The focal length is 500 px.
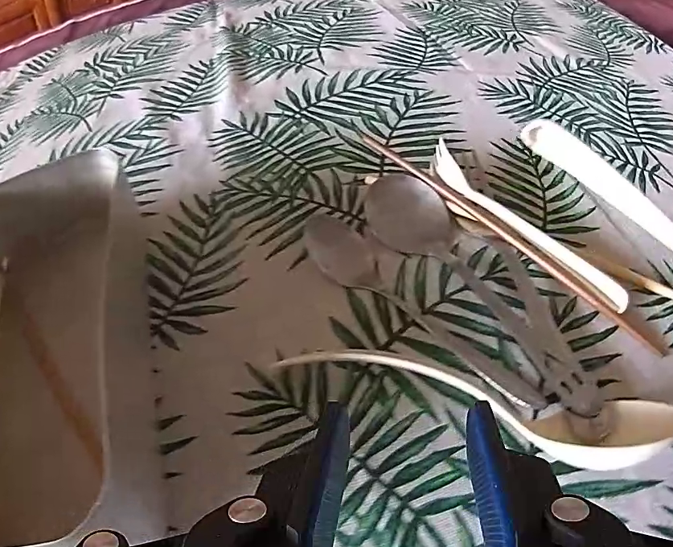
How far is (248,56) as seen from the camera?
1.403 ft

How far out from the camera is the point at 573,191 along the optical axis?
27.7cm

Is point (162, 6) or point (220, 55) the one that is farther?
point (162, 6)

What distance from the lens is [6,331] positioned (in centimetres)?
23.9

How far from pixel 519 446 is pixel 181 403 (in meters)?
0.146

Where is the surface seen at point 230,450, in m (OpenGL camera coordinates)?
(-0.045, -0.072, -0.192)

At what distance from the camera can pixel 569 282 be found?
0.227 meters

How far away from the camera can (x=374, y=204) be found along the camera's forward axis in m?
0.276

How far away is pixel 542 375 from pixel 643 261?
104 mm

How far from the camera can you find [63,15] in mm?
1009

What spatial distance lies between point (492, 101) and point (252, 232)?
20.9 cm

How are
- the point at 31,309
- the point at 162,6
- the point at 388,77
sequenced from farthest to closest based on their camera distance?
the point at 162,6, the point at 388,77, the point at 31,309

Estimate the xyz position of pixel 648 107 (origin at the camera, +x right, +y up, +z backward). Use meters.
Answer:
(0.261, 0.148, -0.346)

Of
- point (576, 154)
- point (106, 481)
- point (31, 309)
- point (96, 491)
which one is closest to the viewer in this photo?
point (106, 481)

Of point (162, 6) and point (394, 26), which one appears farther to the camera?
point (162, 6)

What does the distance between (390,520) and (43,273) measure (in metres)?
0.240

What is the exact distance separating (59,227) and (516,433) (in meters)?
0.279

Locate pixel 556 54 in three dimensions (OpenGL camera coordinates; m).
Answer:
(0.204, 0.215, -0.409)

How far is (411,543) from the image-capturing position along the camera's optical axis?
0.161 metres

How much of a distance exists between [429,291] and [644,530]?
148 mm

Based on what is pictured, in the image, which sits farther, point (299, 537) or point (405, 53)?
point (405, 53)

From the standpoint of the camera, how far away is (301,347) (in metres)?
0.223

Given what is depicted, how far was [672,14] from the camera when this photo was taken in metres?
0.775
